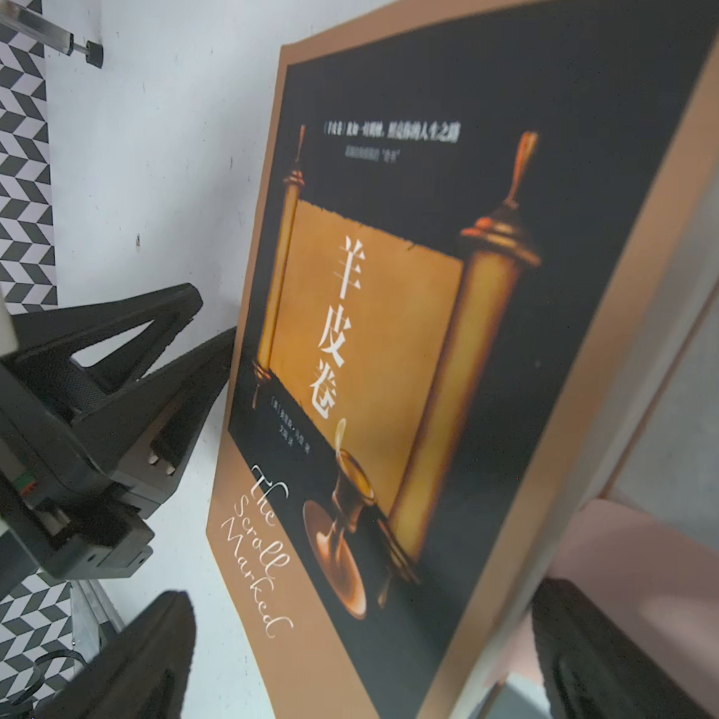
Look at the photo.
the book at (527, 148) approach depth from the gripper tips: 1.8 centimeters
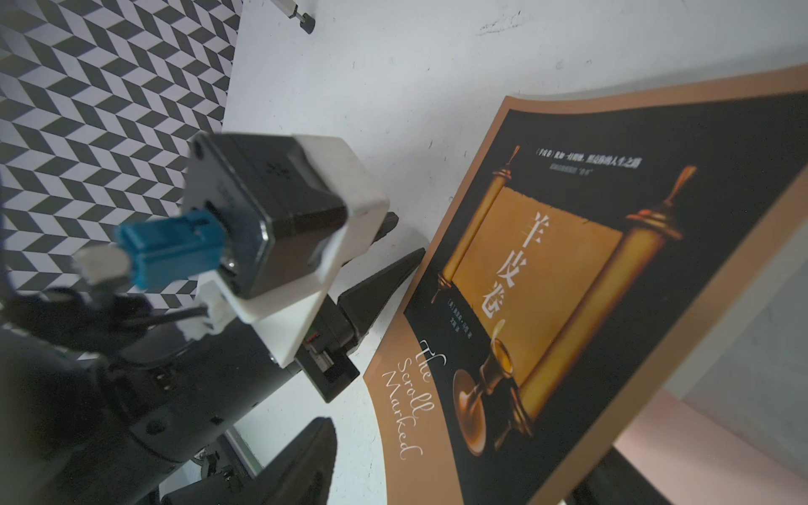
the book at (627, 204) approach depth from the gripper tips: 3.3 centimeters
